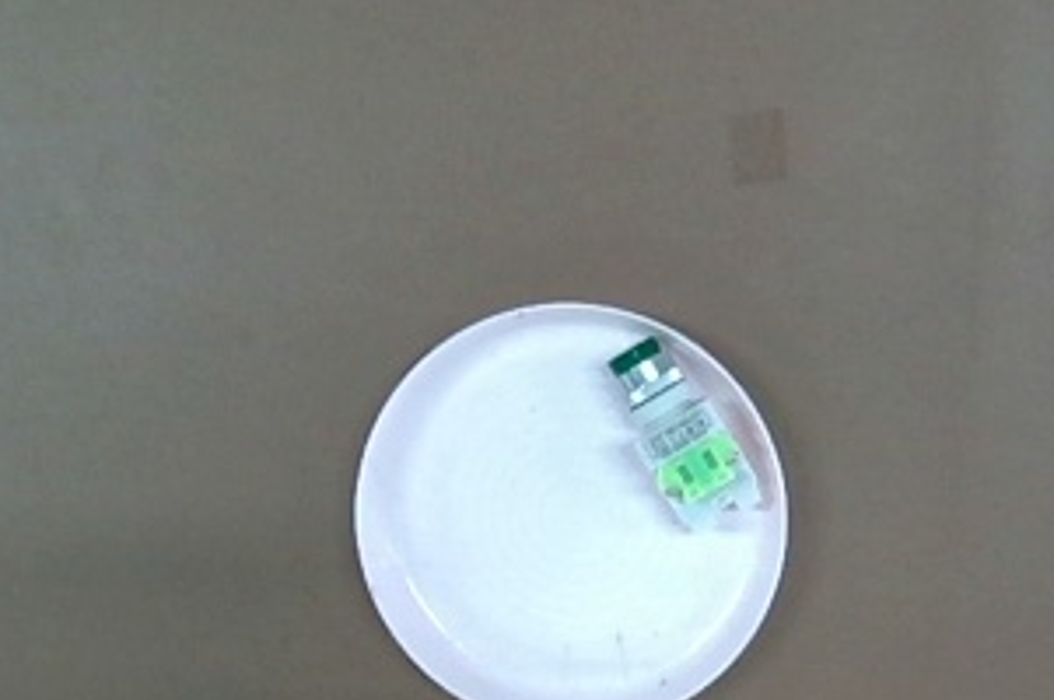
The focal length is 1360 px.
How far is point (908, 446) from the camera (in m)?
0.587
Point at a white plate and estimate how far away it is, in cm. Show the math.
Location: (534, 568)
Endpoints: (419, 364), (723, 669)
Apparent size = √((723 - 419)² + (669 - 364)²) = 431 px
Physical size ≈ 18.4 cm
Depth = focal length × physical size / apparent size = 1360 × 18.4 / 431 = 58.1 cm
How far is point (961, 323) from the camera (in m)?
0.580
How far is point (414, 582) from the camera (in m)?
0.597
